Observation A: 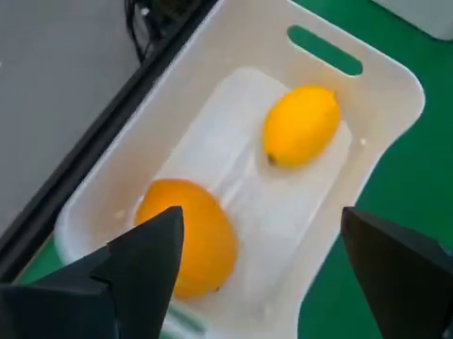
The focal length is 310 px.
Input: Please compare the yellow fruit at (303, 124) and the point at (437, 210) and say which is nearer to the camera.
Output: The yellow fruit at (303, 124).
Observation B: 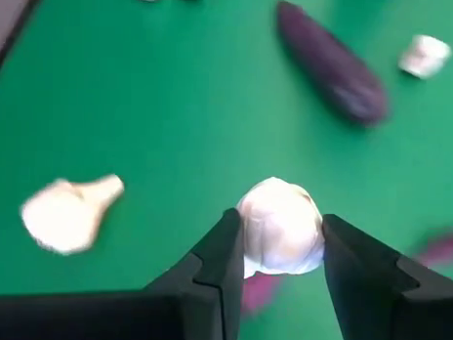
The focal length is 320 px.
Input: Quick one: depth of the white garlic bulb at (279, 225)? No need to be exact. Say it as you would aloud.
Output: Ten centimetres.
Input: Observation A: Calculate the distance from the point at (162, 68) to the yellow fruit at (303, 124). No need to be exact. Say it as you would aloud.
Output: Thirteen centimetres.
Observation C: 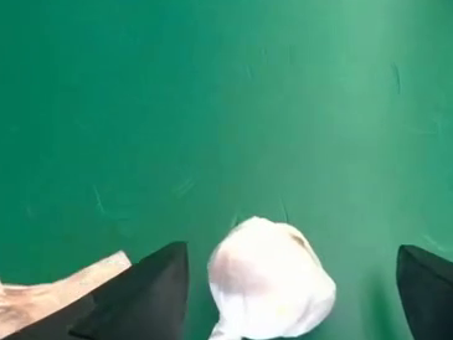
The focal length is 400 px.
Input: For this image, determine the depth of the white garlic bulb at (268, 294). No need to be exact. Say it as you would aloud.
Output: Ten centimetres.
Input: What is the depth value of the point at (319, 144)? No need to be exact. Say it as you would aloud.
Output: Fifteen centimetres.
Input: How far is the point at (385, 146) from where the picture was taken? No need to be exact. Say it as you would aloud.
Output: Fourteen centimetres.
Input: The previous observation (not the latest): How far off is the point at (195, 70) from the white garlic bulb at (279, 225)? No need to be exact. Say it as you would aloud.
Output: Twenty-three centimetres.
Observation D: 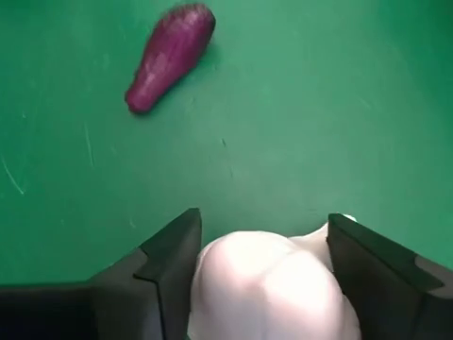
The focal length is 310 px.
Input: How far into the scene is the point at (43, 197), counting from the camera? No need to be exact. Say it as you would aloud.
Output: Fifteen centimetres.
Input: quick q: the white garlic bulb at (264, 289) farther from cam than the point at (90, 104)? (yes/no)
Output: No.
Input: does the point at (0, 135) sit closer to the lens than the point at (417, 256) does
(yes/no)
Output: No.
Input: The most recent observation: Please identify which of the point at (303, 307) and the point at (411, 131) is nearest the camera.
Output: The point at (303, 307).
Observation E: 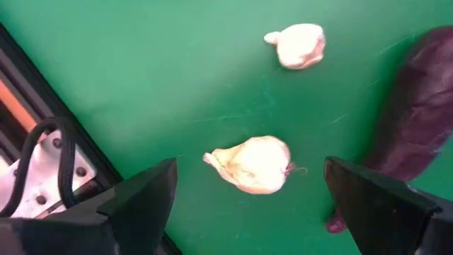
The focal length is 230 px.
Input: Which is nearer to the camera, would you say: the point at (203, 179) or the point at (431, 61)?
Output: The point at (431, 61).
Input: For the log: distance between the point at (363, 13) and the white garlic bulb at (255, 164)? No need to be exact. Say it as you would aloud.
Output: Thirteen centimetres.
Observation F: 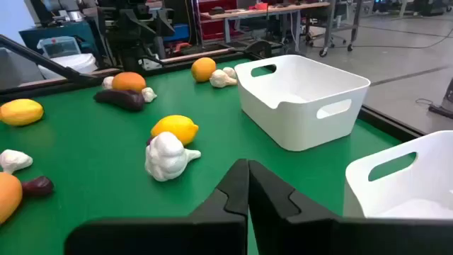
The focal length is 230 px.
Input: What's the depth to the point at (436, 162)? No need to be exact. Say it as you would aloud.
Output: Twenty-one centimetres.
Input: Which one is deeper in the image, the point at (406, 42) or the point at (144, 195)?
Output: The point at (406, 42).
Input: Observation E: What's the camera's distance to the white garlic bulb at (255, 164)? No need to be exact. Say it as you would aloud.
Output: Sixteen centimetres.
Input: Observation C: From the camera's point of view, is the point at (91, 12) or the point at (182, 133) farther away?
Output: The point at (91, 12).
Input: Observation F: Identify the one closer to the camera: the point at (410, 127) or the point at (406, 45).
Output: The point at (410, 127).
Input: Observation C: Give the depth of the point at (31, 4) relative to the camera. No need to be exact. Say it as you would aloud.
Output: Twenty-one centimetres.
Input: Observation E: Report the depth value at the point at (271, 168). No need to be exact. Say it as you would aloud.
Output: Sixteen centimetres.
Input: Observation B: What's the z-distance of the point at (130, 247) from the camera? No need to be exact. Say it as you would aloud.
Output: Twenty-four centimetres.
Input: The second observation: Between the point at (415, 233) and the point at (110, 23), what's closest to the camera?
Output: The point at (415, 233).
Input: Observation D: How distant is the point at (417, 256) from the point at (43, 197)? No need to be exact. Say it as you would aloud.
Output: Fifteen centimetres.
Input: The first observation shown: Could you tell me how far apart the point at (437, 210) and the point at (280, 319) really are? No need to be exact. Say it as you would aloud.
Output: Sixteen centimetres.
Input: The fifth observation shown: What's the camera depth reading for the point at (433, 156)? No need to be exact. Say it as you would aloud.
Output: Fifteen centimetres.
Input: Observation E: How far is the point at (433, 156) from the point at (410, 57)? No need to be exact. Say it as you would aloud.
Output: Six centimetres.
